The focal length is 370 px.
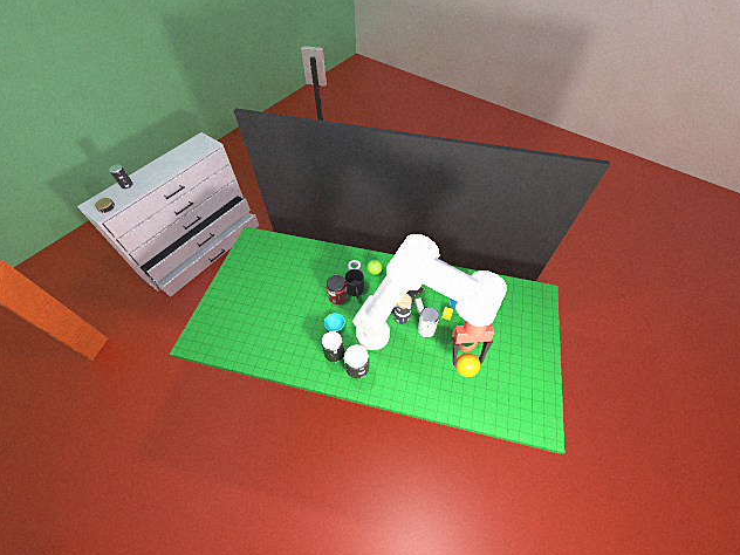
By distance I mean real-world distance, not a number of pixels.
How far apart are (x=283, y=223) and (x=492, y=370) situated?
1279mm

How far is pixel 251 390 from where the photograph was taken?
2115 millimetres

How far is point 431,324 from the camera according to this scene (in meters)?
1.316

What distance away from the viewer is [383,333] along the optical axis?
137.8cm

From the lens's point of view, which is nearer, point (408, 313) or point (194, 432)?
point (408, 313)

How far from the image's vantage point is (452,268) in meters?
0.923

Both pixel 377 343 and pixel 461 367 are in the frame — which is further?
pixel 377 343

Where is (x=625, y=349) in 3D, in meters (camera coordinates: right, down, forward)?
(1.532, 0.432, 2.234)

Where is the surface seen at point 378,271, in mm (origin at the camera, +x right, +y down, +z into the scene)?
(36, -26, 1535)

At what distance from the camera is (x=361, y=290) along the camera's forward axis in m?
1.497

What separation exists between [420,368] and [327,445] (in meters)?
0.916

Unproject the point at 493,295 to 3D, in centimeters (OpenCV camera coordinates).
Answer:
(30.2, 4.5, 91.3)

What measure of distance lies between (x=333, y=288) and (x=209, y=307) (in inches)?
20.20

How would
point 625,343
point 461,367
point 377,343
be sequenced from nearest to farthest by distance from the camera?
point 461,367 → point 377,343 → point 625,343

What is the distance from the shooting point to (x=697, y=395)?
2076 mm

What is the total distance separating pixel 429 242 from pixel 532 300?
0.787 metres

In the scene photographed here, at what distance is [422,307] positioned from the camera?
1.454 metres

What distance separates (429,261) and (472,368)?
16.90 inches

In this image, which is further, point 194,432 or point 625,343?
point 625,343

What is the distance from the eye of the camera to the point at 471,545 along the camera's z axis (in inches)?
67.00

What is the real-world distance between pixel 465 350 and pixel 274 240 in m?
0.945

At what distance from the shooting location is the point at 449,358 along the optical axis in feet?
4.448

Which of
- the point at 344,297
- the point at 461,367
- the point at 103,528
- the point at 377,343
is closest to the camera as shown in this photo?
the point at 461,367
